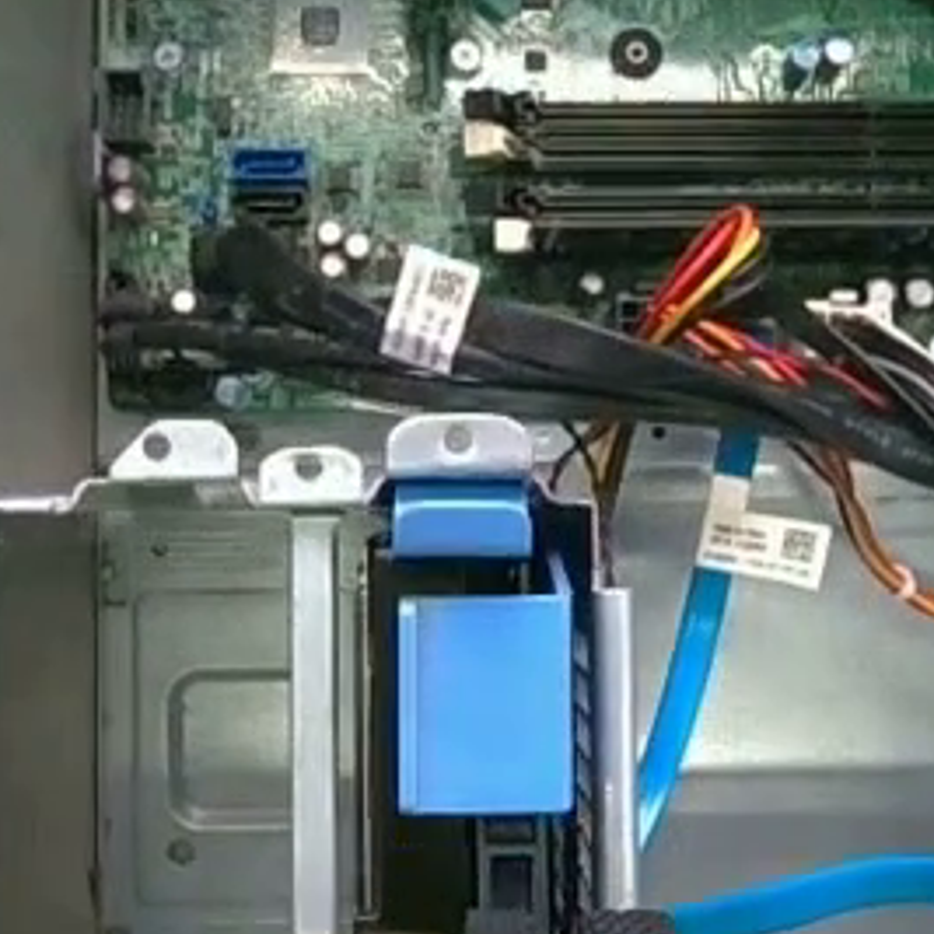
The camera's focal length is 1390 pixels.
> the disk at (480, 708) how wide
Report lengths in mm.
My estimate is 21mm.
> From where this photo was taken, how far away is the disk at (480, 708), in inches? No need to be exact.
Approximately 7in.
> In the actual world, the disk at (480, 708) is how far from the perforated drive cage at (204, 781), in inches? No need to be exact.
Approximately 7in.
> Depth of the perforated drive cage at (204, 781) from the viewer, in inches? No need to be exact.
Around 13in.
